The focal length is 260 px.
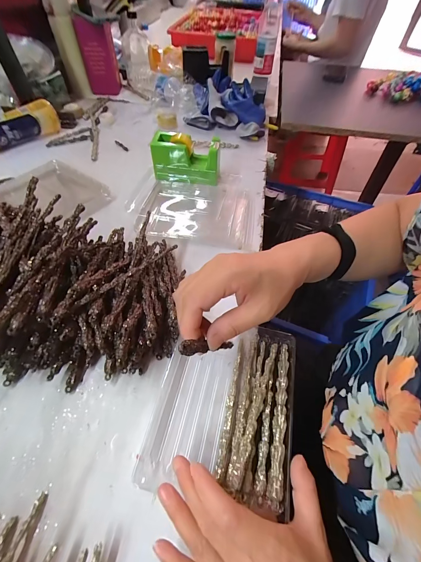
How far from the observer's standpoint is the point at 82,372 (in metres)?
0.309

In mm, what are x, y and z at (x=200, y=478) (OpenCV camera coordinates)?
(-8, 161, 214)

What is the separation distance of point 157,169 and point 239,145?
22.5 centimetres

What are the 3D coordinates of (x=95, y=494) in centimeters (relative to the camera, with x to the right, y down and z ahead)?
(-10.8, 19.9, 24.7)

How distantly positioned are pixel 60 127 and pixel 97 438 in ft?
2.246

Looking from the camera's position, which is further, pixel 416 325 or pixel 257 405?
pixel 257 405

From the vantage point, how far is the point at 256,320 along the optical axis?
8.75 inches

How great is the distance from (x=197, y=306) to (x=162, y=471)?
0.176 metres

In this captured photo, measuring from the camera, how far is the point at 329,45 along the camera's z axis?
120.0cm

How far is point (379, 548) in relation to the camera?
0.198 metres

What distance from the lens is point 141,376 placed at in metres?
0.310

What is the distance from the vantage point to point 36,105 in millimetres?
584

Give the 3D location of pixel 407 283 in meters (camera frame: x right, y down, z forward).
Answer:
(0.200, 0.003, 0.268)

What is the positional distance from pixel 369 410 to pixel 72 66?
0.997 meters

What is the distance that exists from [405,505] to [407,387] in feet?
0.246

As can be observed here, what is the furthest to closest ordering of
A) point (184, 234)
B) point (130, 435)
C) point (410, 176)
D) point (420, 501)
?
point (410, 176), point (184, 234), point (130, 435), point (420, 501)

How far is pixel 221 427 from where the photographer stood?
280mm

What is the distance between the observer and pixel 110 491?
248 millimetres

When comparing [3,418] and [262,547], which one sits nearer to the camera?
[262,547]

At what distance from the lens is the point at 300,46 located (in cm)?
118.5

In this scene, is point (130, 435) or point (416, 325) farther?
point (130, 435)

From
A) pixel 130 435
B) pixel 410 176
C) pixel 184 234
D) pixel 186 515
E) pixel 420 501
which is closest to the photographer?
pixel 420 501

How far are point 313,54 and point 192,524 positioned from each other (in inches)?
62.15
